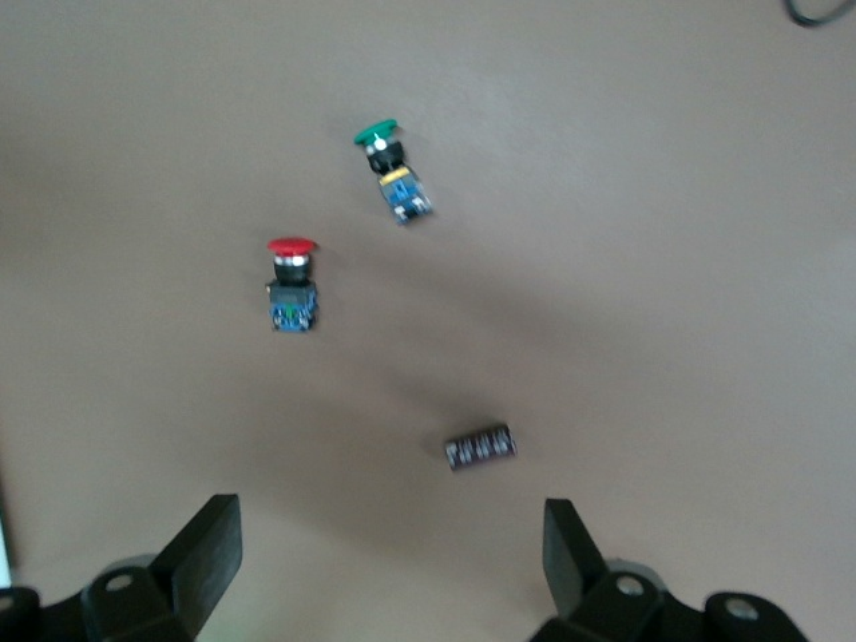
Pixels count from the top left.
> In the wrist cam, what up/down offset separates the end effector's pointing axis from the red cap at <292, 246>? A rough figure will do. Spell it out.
Up nine centimetres.
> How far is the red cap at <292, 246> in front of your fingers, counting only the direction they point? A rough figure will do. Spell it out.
Twenty-eight centimetres.
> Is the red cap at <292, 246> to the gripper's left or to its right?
Left.
